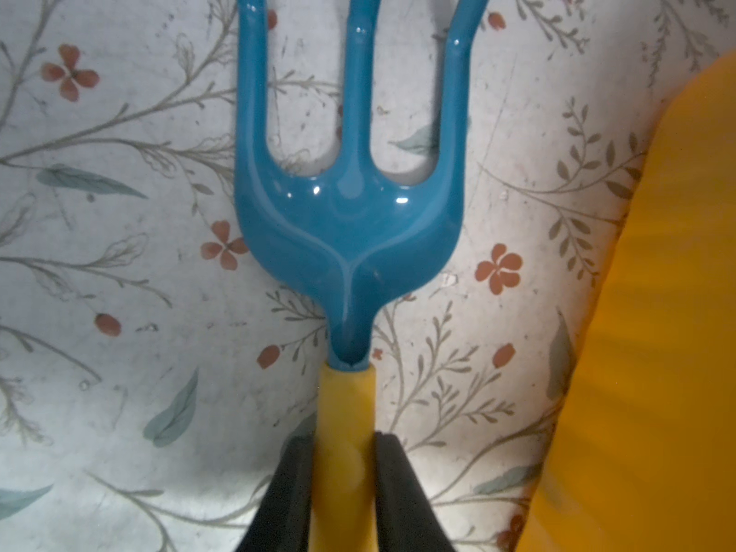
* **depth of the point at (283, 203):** 3.6 inches
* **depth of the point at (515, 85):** 4.3 inches
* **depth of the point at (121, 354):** 3.5 inches
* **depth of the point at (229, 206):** 3.7 inches
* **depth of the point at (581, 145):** 4.6 inches
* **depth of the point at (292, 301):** 3.9 inches
